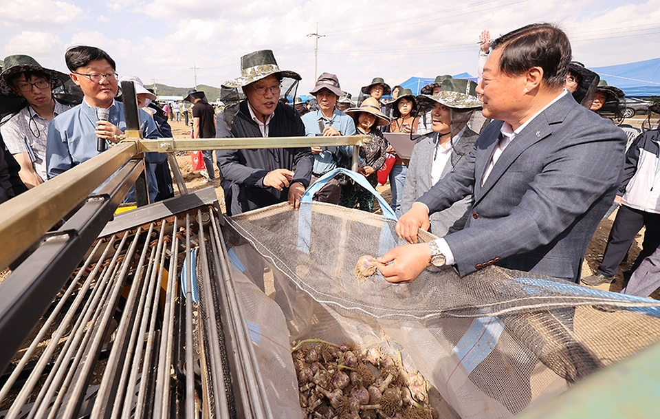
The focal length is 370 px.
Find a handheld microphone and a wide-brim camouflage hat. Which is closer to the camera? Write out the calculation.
Handheld microphone: pixel (102, 117), depth: about 154.5 cm
Wide-brim camouflage hat: pixel (258, 69), depth: about 183.5 cm
Compare the depths: 154.5 < 183.5
Closer: handheld microphone
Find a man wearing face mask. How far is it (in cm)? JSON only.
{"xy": [443, 151], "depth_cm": 208.6}
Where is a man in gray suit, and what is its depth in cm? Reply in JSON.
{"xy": [520, 172], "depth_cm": 125.6}
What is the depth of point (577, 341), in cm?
86.6
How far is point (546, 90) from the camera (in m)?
1.25
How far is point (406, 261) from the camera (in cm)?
111.0
